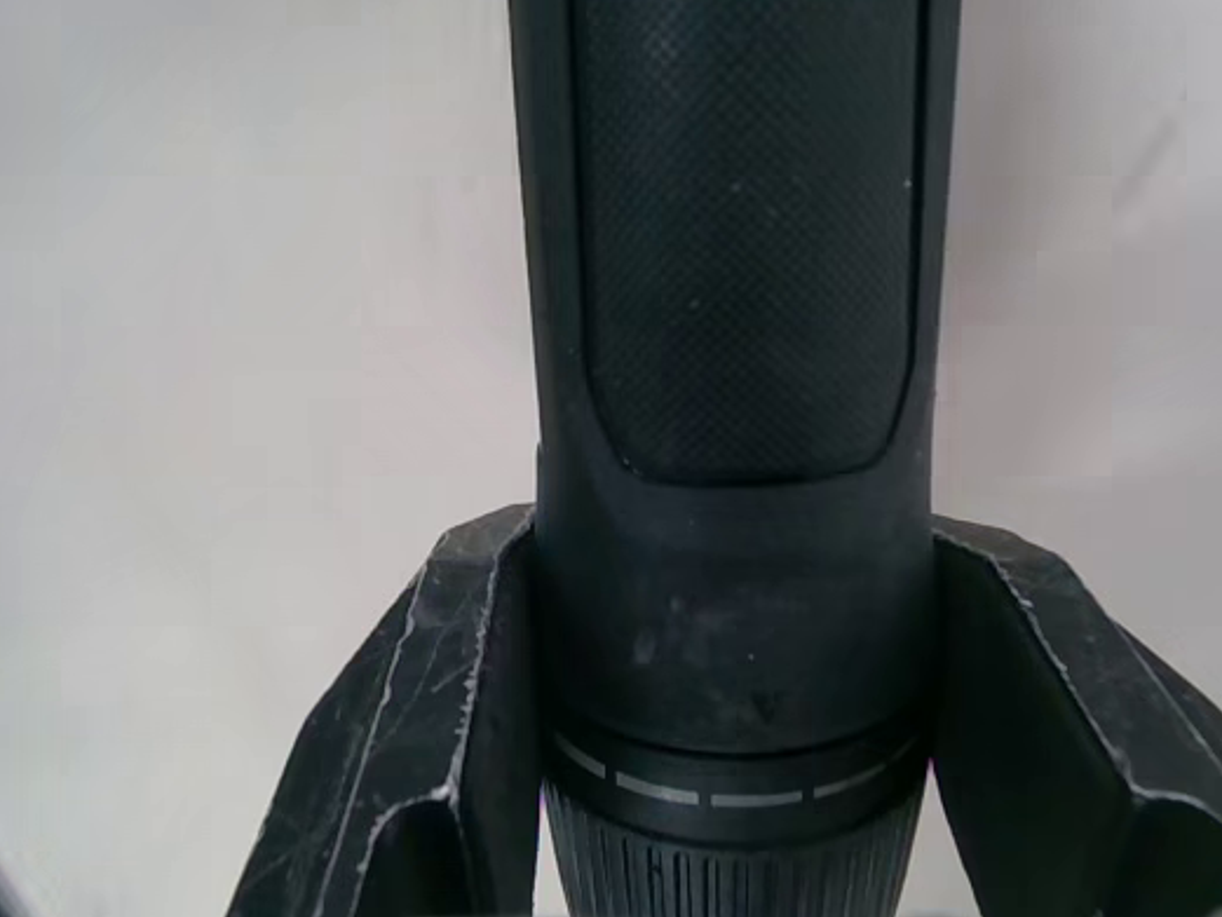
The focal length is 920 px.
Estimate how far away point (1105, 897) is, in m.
0.060
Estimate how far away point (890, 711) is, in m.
0.076
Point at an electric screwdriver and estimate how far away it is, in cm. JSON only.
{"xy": [737, 41], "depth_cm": 5.9}
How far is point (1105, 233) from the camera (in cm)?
10.2
